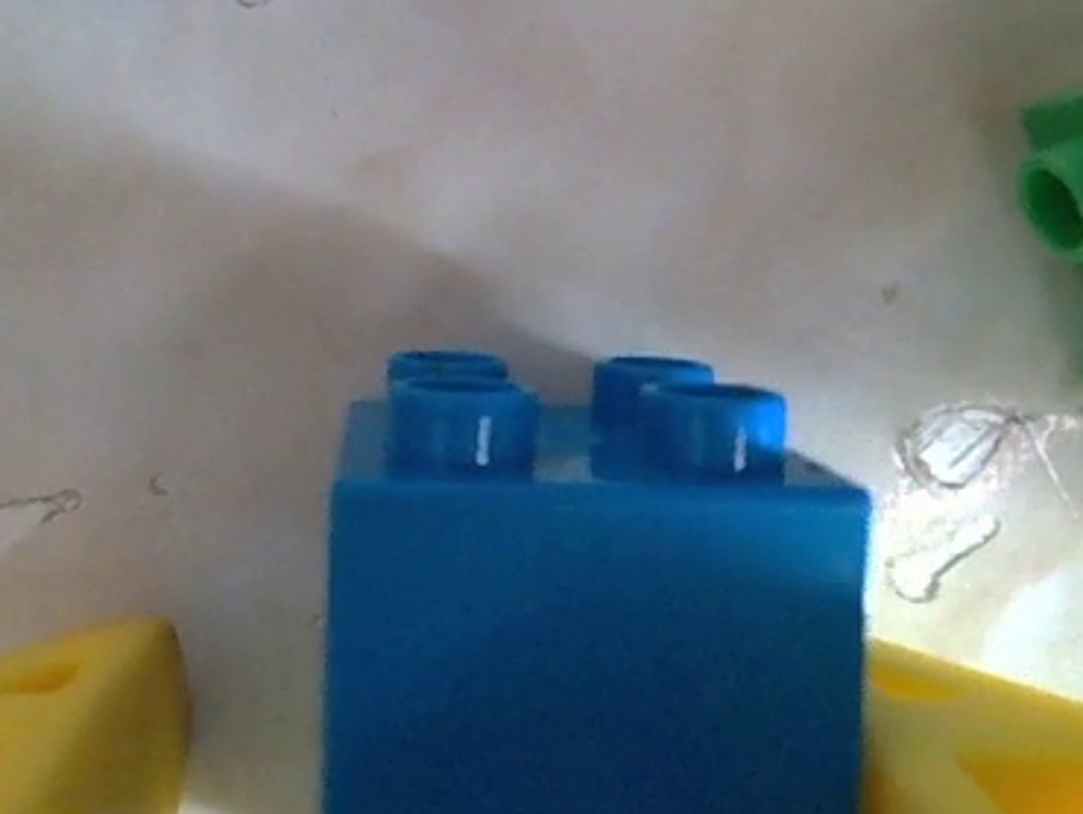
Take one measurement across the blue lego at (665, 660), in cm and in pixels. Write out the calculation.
Physical size ≈ 3.1 cm
Endpoints: (330, 650), (862, 667)
Size in the image = √((862 - 330)² + (667 - 650)²) = 532 px
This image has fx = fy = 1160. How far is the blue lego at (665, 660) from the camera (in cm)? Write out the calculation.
Distance = focal length · physical size / size in the image = 1160 · 3.1 / 532 = 6.8 cm
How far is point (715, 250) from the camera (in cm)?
9.8
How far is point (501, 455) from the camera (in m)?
0.069
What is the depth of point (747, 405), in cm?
7.0
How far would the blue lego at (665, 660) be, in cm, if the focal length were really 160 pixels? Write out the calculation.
Distance = focal length · physical size / size in the image = 160 · 3.1 / 532 = 0.9 cm
